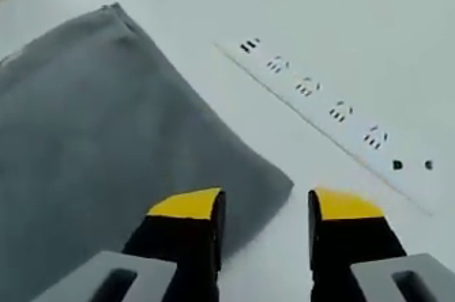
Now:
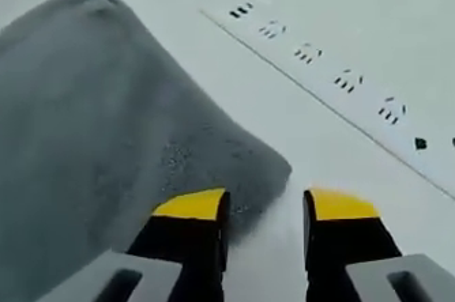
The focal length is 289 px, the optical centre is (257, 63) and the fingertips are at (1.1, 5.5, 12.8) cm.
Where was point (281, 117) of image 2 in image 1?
[285, 142]
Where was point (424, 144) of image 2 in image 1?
[400, 165]
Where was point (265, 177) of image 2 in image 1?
[272, 191]
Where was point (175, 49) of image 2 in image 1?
[195, 82]
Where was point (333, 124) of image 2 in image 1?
[328, 149]
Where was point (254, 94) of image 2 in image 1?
[263, 122]
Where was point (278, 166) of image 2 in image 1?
[282, 182]
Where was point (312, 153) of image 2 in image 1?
[311, 171]
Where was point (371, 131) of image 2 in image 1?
[358, 154]
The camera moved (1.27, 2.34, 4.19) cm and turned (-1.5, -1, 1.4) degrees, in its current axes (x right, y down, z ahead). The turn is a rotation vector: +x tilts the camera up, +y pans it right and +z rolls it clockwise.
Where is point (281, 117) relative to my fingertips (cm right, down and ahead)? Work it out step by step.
Match in image 1: (285, 142)
Lens distortion: too large to triangulate
Depth by eye ≈ 19.7 cm
Right of the camera = (x − centre x) × depth / focal length = (281 − 257) × 19.7 / 289 = 1.6 cm
Down from the camera = (y − centre y) × depth / focal length = (117 − 63) × 19.7 / 289 = 3.7 cm
Offset = (right, down, depth) − fingertips = (1.6, 3.7, 19.7) − (1.1, 5.5, 12.8) = (0.5, -1.8, 6.9) cm
Is that point where the fingertips would close? no
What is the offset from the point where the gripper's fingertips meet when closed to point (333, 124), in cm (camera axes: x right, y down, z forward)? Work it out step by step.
Match in image 1: (328, 149)
Lens distortion: too large to triangulate
Depth by eye ≈ 19.2 cm
Right of the camera ≈ 5.2 cm
Down from the camera ≈ 4.2 cm
Offset = (right, down, depth) − fingertips = (5.2, 4.2, 19.2) − (1.1, 5.5, 12.8) = (4.1, -1.3, 6.4) cm
Is that point where the fingertips would close? no
